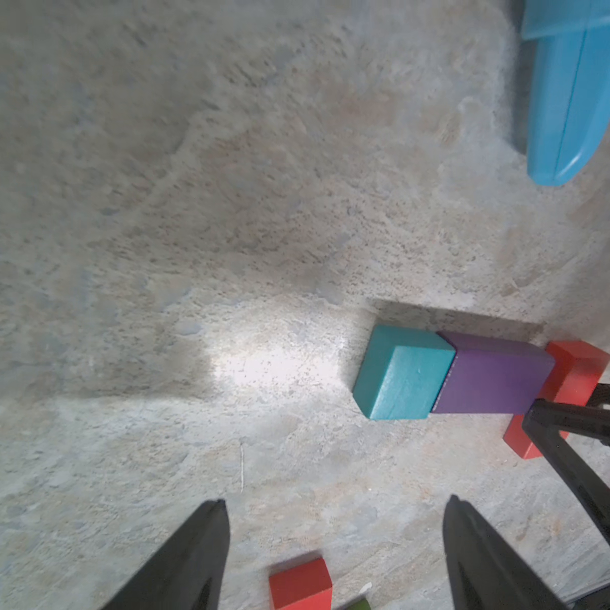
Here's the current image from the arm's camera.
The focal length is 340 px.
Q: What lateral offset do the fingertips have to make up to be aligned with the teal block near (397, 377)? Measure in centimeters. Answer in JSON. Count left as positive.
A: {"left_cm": -2.0}
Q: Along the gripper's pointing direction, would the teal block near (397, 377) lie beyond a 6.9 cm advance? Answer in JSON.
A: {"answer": false}
